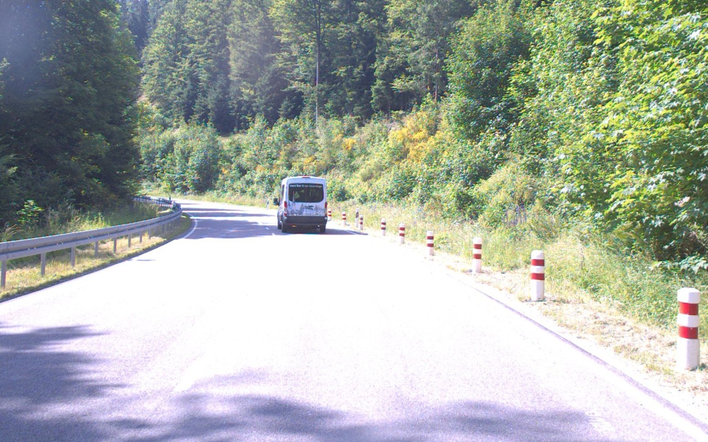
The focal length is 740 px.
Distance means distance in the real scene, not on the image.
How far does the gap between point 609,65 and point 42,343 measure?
1994 centimetres

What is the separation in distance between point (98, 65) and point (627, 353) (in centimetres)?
3862

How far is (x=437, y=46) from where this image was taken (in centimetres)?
7833

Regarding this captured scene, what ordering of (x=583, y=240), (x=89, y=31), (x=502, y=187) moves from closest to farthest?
(x=583, y=240) < (x=502, y=187) < (x=89, y=31)

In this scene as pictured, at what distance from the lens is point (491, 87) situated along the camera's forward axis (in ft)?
130

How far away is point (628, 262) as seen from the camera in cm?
1288

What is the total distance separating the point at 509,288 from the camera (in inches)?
501

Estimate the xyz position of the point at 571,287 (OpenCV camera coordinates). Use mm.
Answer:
(4214, 1226, 14198)

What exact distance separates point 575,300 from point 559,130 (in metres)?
15.8

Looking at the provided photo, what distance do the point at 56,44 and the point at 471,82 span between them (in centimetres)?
2200

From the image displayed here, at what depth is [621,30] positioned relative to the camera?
1144cm

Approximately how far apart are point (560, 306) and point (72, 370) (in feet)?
21.9

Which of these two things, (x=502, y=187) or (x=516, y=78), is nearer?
(x=502, y=187)

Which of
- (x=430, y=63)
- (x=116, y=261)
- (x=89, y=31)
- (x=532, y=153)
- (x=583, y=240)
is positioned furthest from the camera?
(x=430, y=63)

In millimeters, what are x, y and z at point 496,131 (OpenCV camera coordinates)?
(7378, -4412, 37735)

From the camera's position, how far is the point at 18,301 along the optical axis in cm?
1165

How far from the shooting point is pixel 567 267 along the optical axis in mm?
14841

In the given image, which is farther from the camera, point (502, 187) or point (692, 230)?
point (502, 187)

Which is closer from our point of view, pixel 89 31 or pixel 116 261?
pixel 116 261

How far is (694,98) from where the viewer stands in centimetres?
920

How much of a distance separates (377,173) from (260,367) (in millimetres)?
61663

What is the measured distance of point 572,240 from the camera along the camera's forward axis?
14.9 m

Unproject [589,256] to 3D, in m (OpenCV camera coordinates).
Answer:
(4.53, 0.65, 14.05)
